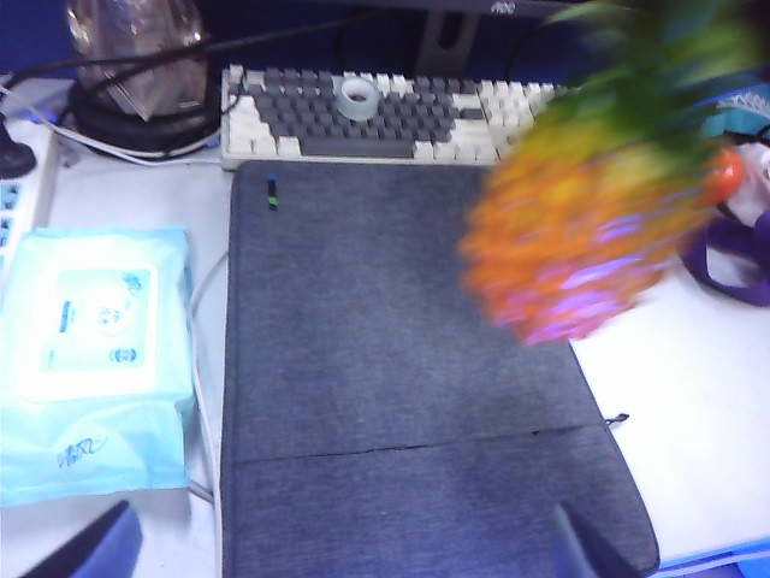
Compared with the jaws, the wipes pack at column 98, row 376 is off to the left.
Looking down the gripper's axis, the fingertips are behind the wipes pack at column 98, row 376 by 20 cm.
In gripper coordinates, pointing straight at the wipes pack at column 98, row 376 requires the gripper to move down.
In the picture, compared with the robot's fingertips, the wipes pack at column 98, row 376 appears higher.
